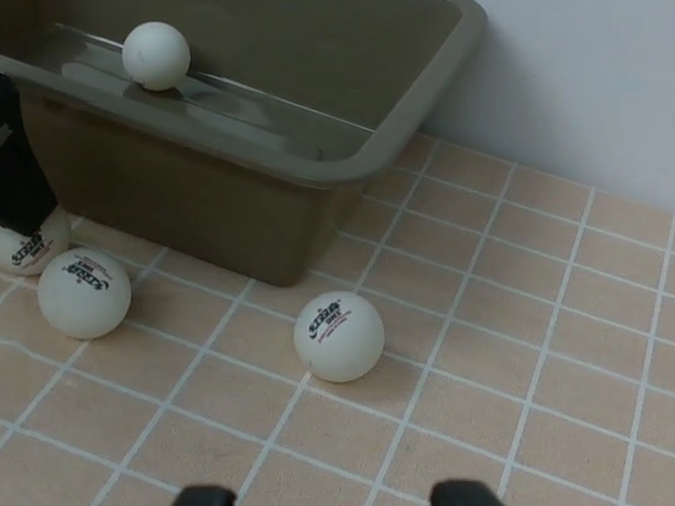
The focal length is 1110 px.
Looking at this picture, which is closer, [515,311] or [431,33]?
[515,311]

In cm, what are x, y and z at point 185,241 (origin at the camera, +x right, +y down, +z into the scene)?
(-7.5, -0.6, 54.0)

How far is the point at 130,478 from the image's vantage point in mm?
434

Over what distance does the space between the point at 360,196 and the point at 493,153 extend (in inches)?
5.27

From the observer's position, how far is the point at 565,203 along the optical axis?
0.648 meters

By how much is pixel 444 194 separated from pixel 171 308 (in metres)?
0.191

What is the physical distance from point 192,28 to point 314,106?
9.0cm

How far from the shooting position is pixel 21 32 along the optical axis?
689 mm

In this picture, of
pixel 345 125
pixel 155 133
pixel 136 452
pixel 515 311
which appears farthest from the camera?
pixel 345 125

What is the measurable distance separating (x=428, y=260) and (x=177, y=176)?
0.148m

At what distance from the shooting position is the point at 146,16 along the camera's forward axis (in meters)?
0.690

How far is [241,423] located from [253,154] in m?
0.114

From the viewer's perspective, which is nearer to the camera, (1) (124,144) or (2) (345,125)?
(1) (124,144)

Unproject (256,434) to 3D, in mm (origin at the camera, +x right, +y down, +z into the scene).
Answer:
(-34, 76, 464)

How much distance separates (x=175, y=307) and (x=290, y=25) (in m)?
0.219

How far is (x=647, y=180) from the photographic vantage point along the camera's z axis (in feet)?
2.161

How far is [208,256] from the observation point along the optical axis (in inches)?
21.39

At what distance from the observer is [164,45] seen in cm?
64.7

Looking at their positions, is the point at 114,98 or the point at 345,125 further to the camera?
the point at 345,125

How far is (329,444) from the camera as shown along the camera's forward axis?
18.37 inches

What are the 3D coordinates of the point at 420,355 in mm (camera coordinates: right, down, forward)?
(39, 48, 521)

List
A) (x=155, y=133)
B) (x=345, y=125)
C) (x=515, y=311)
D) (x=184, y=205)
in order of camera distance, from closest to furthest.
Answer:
(x=155, y=133), (x=184, y=205), (x=515, y=311), (x=345, y=125)

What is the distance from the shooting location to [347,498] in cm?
44.5
